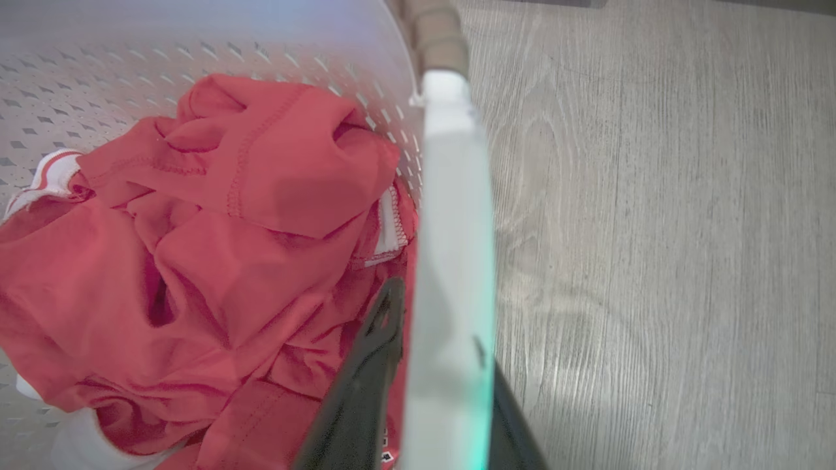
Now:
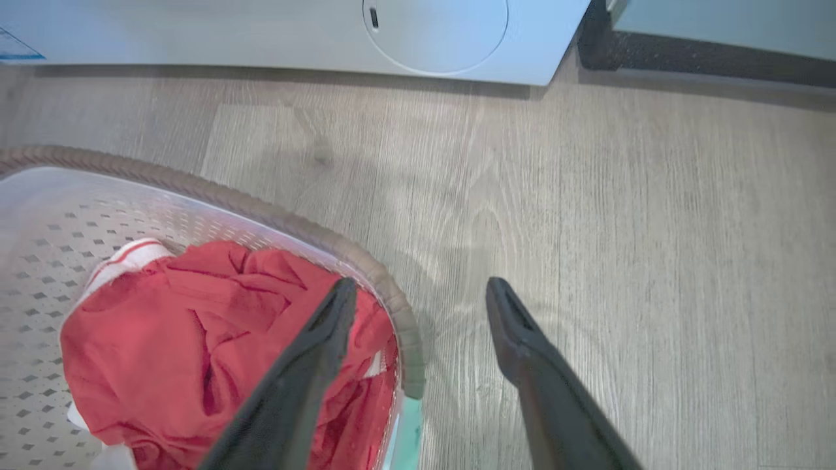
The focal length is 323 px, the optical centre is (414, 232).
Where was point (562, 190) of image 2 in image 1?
[622, 102]
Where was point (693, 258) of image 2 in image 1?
[761, 177]
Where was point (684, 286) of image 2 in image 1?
[750, 204]
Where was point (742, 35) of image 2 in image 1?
out of view
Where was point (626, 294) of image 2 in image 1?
[686, 210]
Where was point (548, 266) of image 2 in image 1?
[605, 178]
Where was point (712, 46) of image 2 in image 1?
out of view
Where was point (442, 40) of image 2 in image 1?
out of view
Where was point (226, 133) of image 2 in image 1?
hidden
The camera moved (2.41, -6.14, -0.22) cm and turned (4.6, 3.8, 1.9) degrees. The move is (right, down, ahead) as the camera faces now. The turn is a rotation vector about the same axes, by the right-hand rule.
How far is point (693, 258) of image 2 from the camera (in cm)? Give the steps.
Same point in image 1: (761, 177)
Lens distortion: too large to triangulate
Depth by eye ≈ 29.7 cm
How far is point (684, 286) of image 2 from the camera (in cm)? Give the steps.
Same point in image 1: (750, 204)
Lens distortion: too large to triangulate
Depth by eye ≈ 29.1 cm
